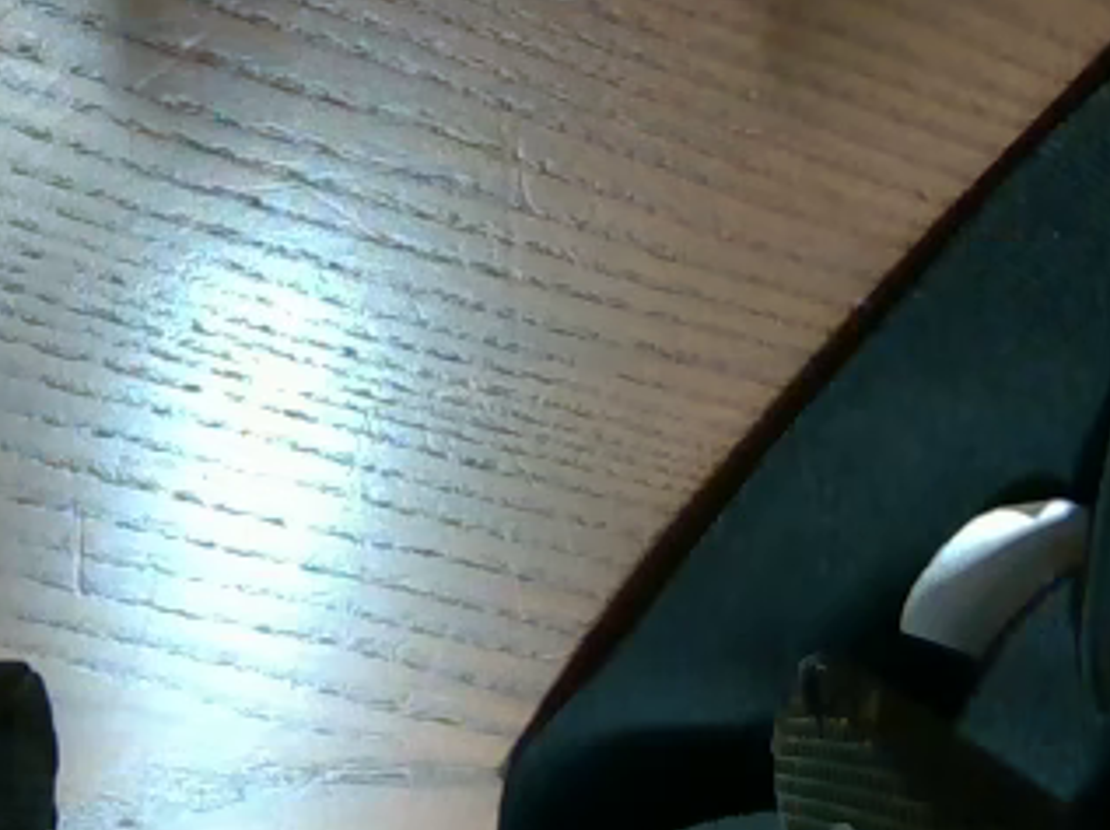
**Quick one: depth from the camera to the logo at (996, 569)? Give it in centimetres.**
That's 16.4 cm.

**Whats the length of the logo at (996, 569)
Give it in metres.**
Around 0.029 m long.

